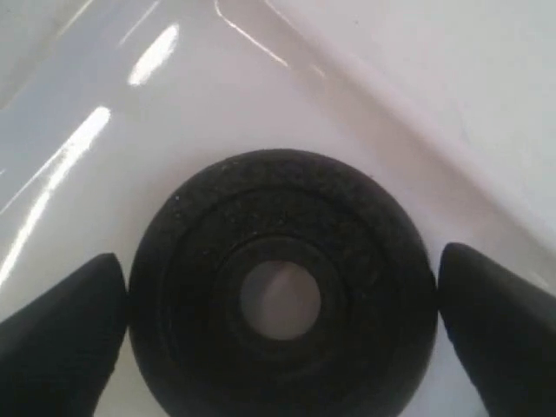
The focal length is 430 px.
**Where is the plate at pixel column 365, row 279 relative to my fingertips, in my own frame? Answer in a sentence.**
Travel 2.4 centimeters right, 0.9 centimeters up and 0.2 centimeters back.

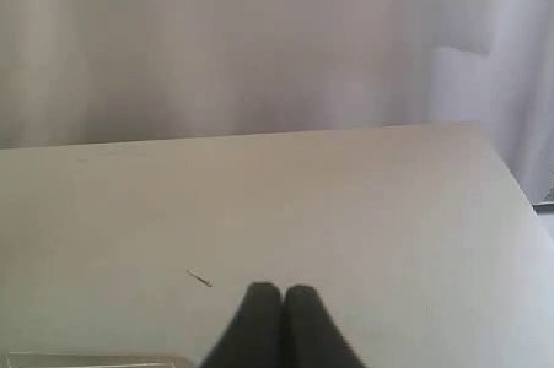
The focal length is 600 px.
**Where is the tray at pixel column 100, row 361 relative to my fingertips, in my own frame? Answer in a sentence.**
Travel 14.6 centimeters left, 25.9 centimeters down and 31.5 centimeters forward.

